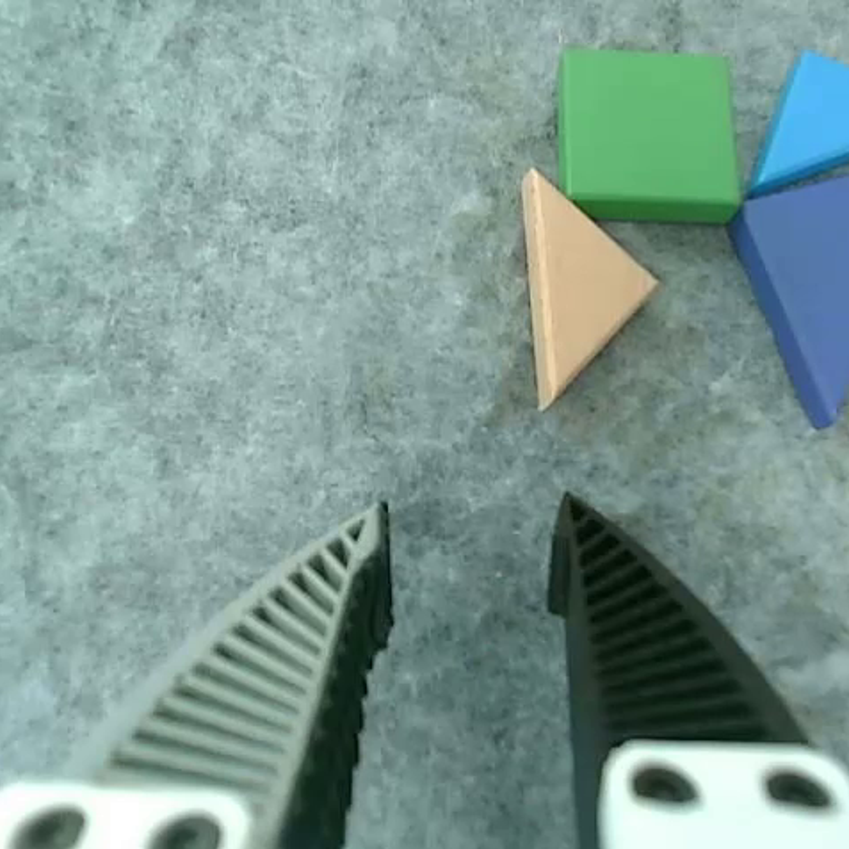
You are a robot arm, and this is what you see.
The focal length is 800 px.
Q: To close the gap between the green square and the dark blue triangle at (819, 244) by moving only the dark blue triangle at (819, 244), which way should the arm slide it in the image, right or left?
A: left
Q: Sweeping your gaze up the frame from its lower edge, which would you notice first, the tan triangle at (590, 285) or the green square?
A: the tan triangle
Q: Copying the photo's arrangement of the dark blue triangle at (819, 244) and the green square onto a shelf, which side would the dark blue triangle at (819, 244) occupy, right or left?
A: right
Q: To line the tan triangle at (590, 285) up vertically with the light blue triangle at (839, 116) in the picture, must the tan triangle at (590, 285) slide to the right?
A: yes
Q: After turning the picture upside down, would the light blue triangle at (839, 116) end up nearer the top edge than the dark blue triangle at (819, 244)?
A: no
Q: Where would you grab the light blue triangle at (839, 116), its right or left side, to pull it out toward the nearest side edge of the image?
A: right
